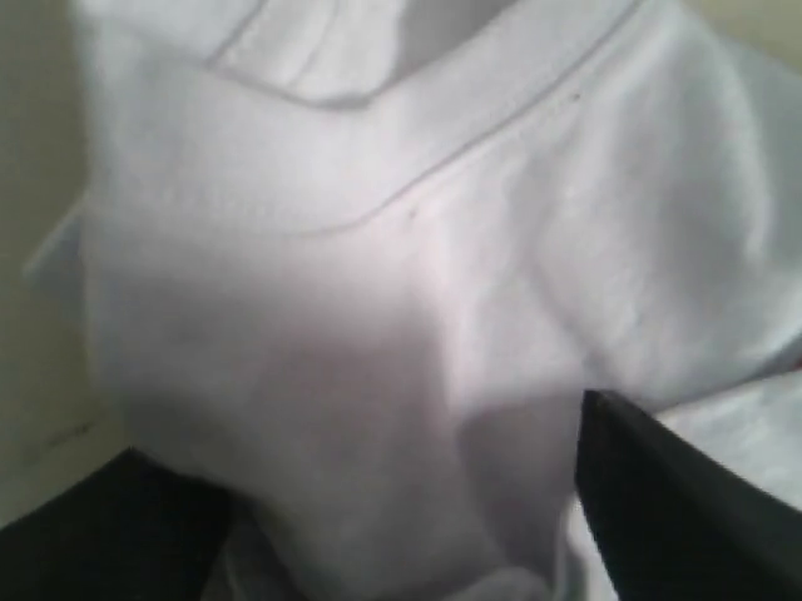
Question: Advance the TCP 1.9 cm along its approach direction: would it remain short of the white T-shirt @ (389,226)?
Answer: No

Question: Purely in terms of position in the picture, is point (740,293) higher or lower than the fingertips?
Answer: Higher

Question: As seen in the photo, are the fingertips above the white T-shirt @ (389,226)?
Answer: No

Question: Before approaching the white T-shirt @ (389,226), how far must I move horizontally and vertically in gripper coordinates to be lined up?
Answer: Left by 0.3 cm / up by 4.0 cm

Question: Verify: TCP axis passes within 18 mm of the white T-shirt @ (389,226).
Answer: No

